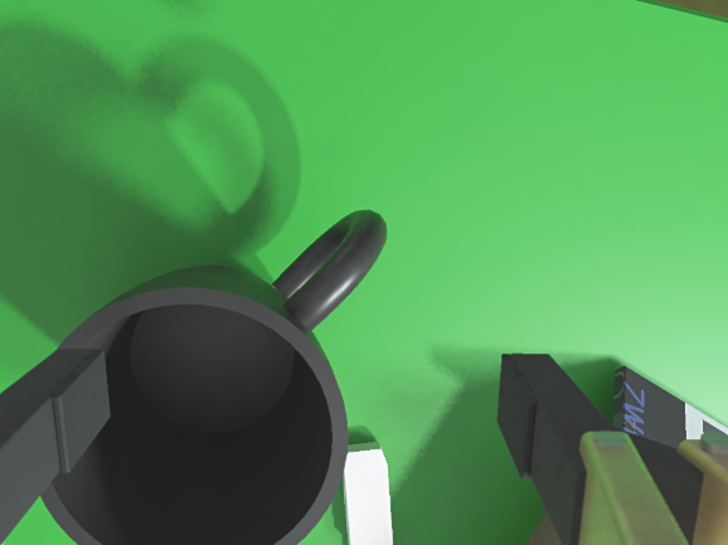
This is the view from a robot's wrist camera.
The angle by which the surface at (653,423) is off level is 49 deg.
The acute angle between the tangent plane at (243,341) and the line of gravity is 90 deg.
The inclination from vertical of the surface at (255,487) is 5 deg.
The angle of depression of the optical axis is 78 deg.
